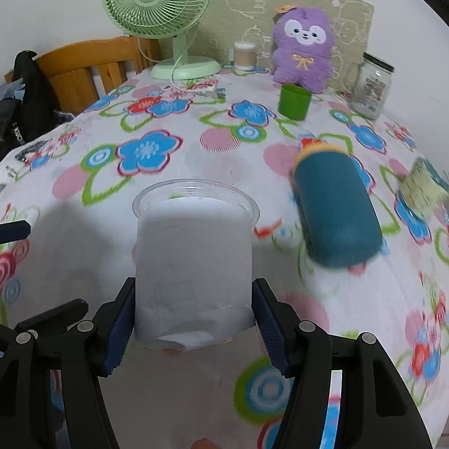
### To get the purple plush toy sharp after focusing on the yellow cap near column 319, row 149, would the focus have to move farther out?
yes

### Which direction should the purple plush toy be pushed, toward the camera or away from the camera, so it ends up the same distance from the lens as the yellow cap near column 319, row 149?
toward the camera

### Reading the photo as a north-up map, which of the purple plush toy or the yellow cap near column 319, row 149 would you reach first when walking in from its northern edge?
the purple plush toy

